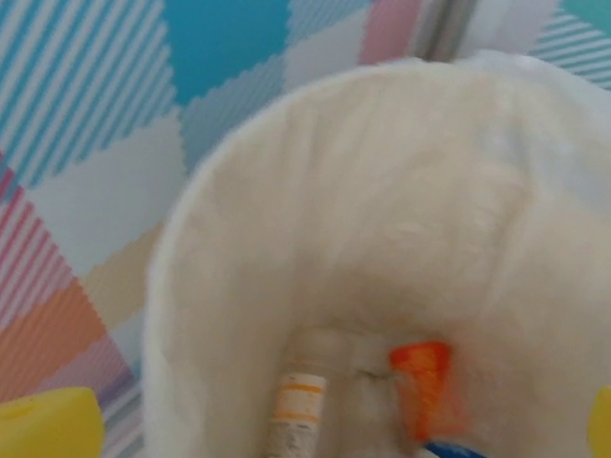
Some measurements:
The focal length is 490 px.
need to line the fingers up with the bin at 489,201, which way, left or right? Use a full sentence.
With the gripper as reference, the bin at 489,201 sits to the right.
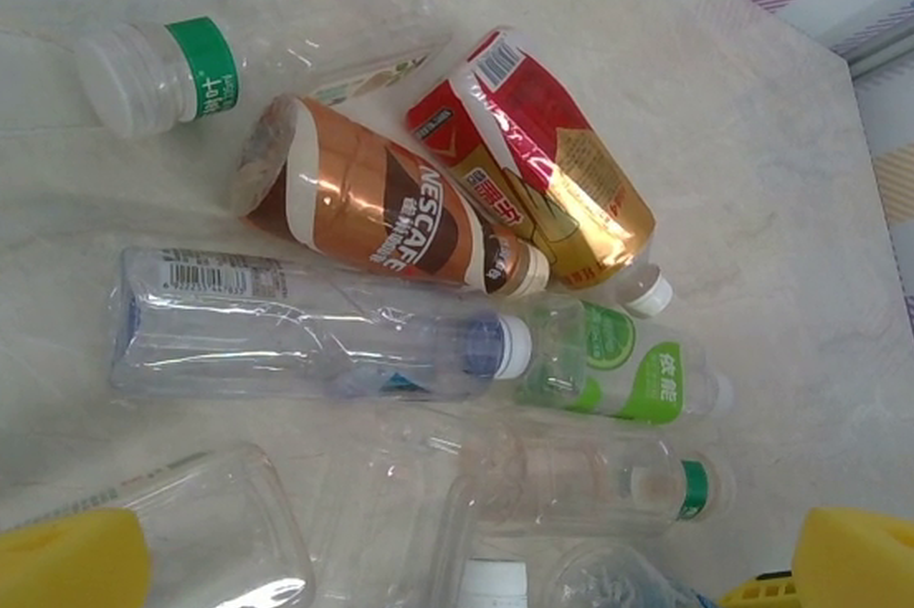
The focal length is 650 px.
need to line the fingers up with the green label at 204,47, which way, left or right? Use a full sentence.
With the gripper as reference, the green label at 204,47 sits to the left.
